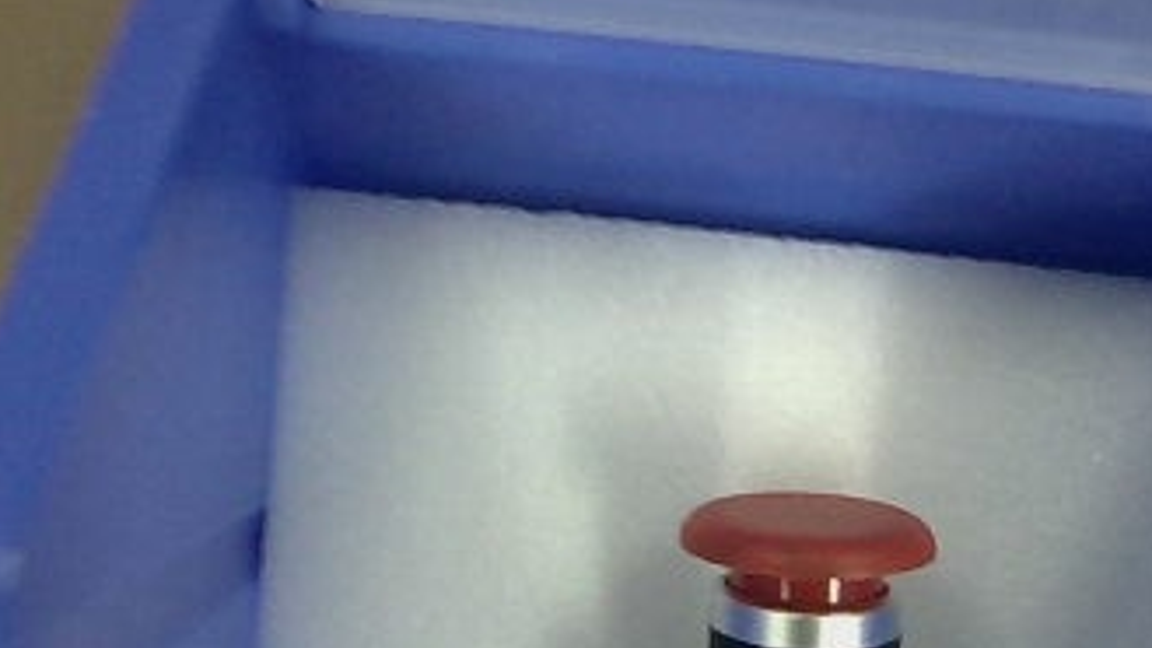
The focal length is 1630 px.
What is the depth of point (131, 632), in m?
0.200
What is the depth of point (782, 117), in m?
0.235
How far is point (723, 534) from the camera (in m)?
0.243
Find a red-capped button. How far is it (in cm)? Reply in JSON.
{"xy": [789, 548], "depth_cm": 23.6}
